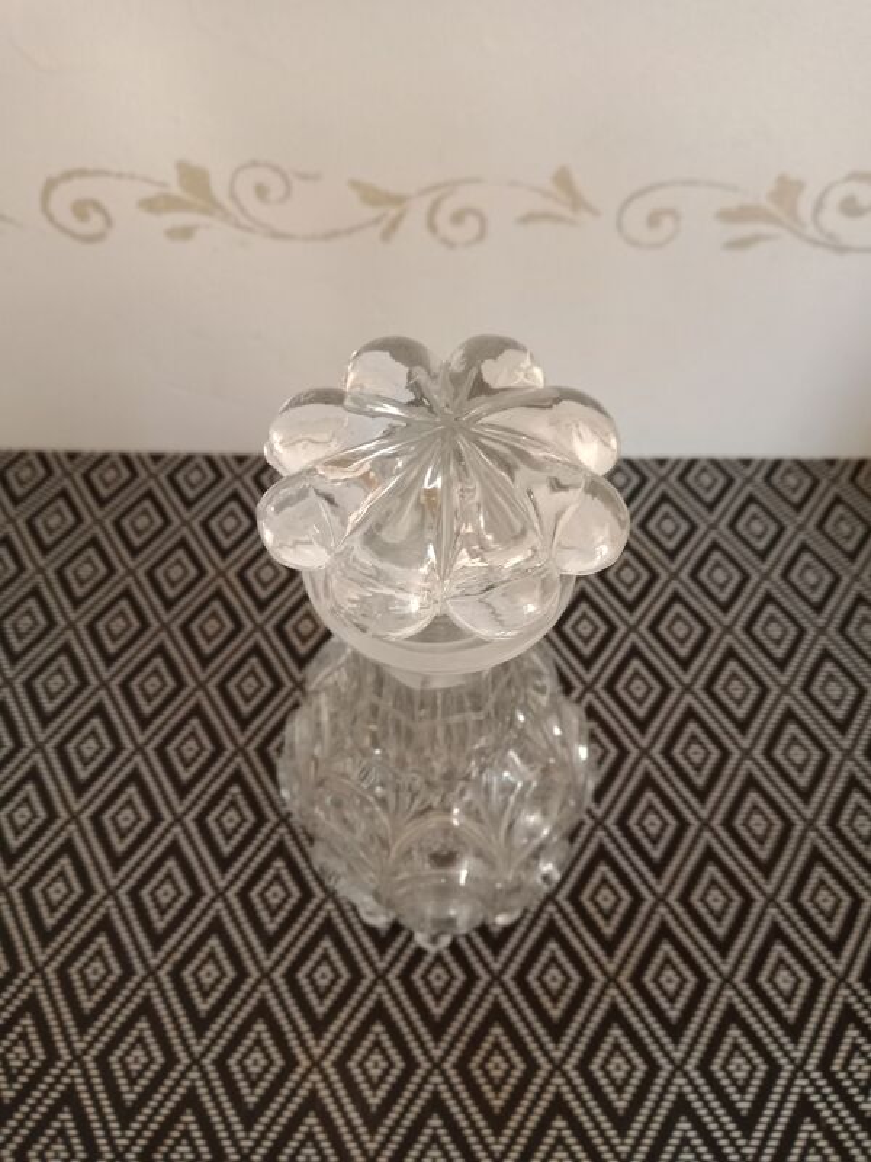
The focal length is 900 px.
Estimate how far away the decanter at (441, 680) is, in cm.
26.2
